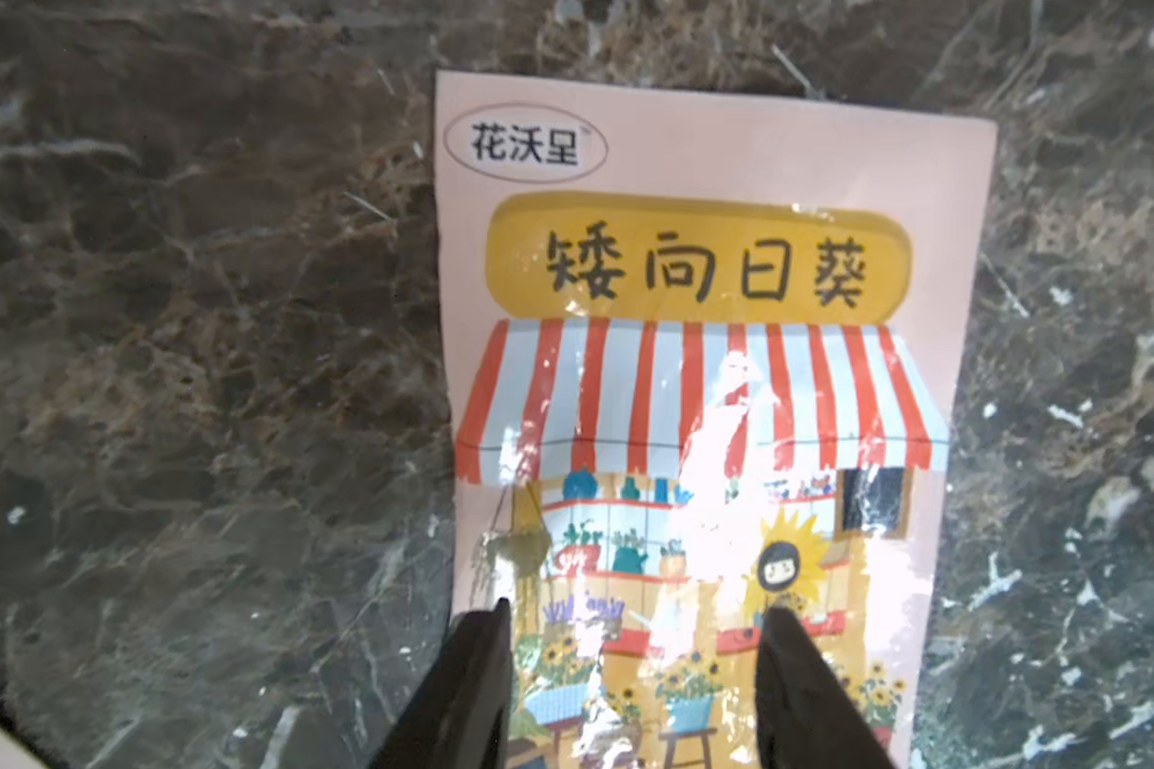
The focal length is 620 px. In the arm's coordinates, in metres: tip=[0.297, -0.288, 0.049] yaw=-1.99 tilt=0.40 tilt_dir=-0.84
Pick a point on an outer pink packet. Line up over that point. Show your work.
Outer pink packet: pixel (705, 261)
Spot straight below the gripper: (597, 530)
Offset right in the image ≈ 0.021 m
Offset up in the image ≈ 0.053 m
Image right, in the arm's axes = (cos(yaw), sin(yaw)) = (cos(-1.99), sin(-1.99)) = (-0.407, -0.913)
Image up, in the arm's axes = (-sin(yaw), cos(yaw)) = (0.913, -0.407)
Move = offset right * image right + offset up * image up = 0.021 * (-0.407, -0.913) + 0.053 * (0.913, -0.407) = (0.040, -0.041) m
Goal = tip + move = (0.297, -0.288) + (0.040, -0.041) = (0.337, -0.329) m
Distance to move = sqrt(0.040^2 + (-0.041)^2) = 0.057 m
Lined up before the move (within 0.02 m)? 0.057 >= 0.02, so no
